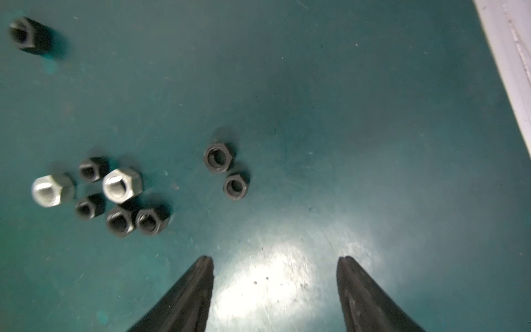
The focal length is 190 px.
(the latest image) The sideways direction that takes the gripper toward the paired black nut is left.
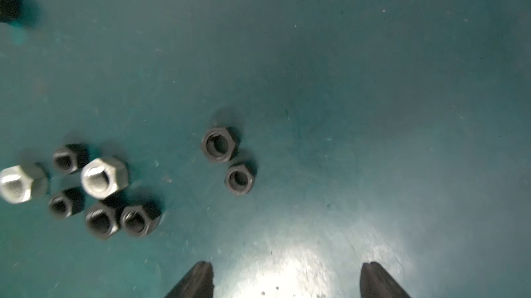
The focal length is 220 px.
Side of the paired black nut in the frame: left.
